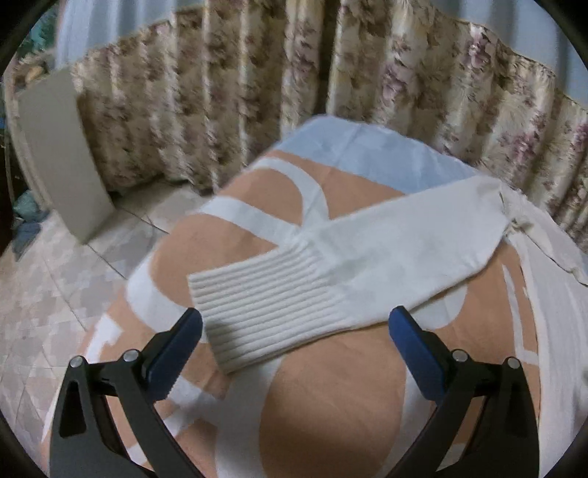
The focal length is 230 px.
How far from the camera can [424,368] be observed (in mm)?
67

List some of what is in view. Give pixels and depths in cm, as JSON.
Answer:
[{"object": "sleeve", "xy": [349, 265], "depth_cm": 16.2}]

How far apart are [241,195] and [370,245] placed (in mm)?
122

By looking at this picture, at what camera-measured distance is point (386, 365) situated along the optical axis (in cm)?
11.3

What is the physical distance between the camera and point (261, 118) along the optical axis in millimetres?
671

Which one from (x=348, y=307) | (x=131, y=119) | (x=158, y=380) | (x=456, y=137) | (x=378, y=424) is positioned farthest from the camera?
(x=131, y=119)

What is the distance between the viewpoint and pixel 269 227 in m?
0.180

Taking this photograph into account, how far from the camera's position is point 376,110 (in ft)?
1.658

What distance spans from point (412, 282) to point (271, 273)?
10.4 centimetres

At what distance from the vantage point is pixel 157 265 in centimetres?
14.0

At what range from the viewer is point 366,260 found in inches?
6.57

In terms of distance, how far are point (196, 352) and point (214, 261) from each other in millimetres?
65

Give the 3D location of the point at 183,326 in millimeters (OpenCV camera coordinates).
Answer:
(-50, 38, 88)

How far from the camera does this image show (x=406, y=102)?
44.3cm

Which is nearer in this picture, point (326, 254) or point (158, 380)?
point (158, 380)

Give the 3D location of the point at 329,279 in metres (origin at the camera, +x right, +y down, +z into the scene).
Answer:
(0.024, 0.026, 0.153)

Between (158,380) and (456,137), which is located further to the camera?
(456,137)
